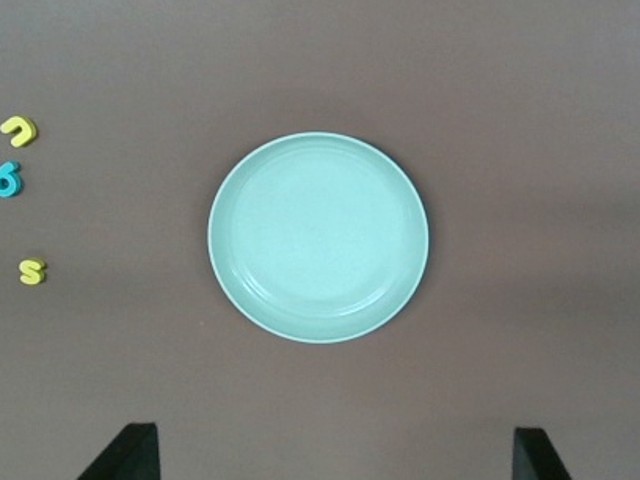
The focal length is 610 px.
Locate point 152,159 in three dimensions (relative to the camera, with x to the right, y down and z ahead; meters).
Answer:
(-0.151, -0.074, 0.570)

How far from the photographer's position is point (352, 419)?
24.97 inches

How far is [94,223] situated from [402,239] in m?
0.290

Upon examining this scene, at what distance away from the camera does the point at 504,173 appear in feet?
1.786

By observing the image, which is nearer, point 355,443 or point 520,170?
point 520,170

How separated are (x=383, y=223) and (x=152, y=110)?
0.759 ft

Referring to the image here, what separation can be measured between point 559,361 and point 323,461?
0.267 metres

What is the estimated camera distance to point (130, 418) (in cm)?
65.5

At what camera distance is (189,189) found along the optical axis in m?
0.576

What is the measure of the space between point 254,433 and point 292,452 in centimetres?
4.5

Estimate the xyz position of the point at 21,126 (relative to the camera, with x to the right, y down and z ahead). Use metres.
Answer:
(-0.265, -0.102, 0.565)

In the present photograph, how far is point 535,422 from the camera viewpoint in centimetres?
61.8

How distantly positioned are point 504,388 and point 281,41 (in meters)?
0.401

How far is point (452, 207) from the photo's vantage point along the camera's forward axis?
55.8 cm

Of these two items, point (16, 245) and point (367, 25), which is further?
point (16, 245)

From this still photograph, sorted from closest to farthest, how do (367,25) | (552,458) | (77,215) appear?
1. (552,458)
2. (367,25)
3. (77,215)

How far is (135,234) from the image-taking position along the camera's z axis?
594 mm

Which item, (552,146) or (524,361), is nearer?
(552,146)

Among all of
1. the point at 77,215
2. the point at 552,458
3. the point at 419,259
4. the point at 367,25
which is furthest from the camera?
the point at 77,215

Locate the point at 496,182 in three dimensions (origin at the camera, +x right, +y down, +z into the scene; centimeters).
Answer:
(16.3, -5.3, 54.7)

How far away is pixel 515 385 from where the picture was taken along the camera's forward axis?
607 mm

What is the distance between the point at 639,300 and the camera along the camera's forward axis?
0.569 metres

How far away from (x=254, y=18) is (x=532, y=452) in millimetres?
472
